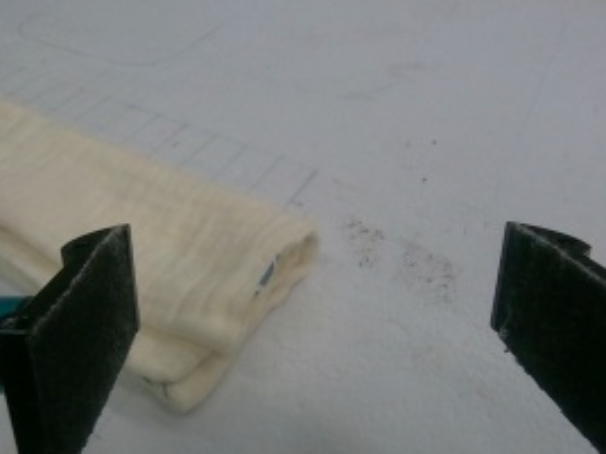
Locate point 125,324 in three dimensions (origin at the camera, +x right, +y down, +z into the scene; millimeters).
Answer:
(-35, 19, 95)

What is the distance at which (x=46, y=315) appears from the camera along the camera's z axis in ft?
0.211

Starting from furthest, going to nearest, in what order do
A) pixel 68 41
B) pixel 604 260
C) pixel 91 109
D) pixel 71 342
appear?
pixel 68 41 → pixel 91 109 → pixel 604 260 → pixel 71 342

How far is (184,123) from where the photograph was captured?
26.0cm

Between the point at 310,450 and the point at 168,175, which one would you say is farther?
the point at 168,175

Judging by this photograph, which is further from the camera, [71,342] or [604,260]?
[604,260]

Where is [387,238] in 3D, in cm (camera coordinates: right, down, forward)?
(3.4, 0.5, 20.3)

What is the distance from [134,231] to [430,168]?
136 mm

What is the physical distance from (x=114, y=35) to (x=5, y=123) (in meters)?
0.138

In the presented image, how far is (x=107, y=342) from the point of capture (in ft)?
0.277

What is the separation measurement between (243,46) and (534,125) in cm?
18.1

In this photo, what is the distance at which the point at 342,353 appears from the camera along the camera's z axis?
0.546 ft

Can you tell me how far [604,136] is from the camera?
0.251 meters

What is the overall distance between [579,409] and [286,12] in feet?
1.102

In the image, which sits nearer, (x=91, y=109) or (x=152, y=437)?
(x=152, y=437)

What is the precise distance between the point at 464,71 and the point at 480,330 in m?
0.180

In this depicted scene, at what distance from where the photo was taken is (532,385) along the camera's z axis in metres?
0.160

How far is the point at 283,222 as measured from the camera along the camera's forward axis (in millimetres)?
170

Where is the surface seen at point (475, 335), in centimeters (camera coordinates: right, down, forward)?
(5.9, 3.7, 17.2)

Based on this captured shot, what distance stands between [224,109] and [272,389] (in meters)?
0.165

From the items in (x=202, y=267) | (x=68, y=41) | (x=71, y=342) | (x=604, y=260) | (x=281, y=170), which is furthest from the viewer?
(x=68, y=41)

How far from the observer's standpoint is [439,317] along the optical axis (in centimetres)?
17.7

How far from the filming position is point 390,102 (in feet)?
0.894
